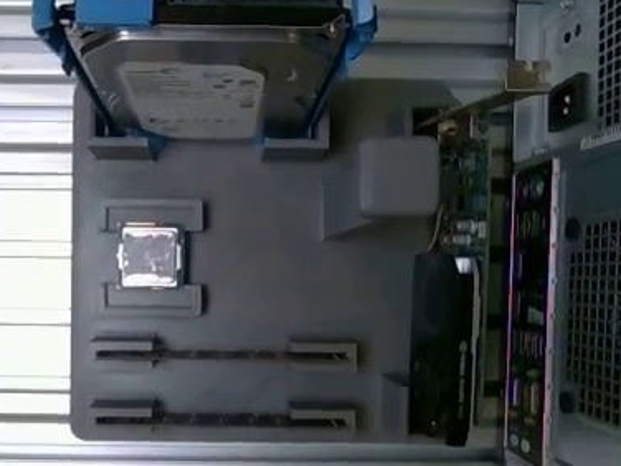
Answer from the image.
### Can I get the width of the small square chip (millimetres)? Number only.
35

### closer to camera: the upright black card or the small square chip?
upright black card

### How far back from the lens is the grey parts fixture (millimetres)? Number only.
369

